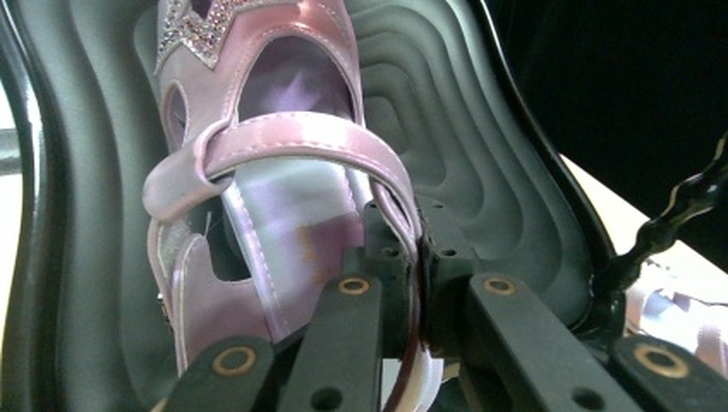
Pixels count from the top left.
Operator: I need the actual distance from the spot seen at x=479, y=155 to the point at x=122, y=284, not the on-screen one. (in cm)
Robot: The distance is about 19.2 cm.
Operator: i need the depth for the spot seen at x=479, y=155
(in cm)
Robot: Roughly 22.5 cm.
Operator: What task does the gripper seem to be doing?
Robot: It seems to be gripping a pink shoe by its side to pick it up or place it.
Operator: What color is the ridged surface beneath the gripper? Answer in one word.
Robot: Gray
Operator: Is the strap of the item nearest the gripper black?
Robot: No, it's pink.
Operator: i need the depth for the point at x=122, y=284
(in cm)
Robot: Its depth is about 14.2 cm.
